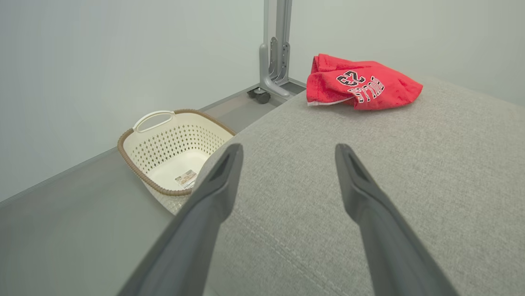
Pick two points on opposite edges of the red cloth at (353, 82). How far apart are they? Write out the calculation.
Physical size ≈ 18.6 cm
Endpoints: (307, 78), (421, 89)
Apparent size = sqrt((421 - 307)^2 + (89 - 78)^2) = 115 px
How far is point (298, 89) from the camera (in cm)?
108.4
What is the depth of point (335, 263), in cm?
19.7
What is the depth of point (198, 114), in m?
0.71
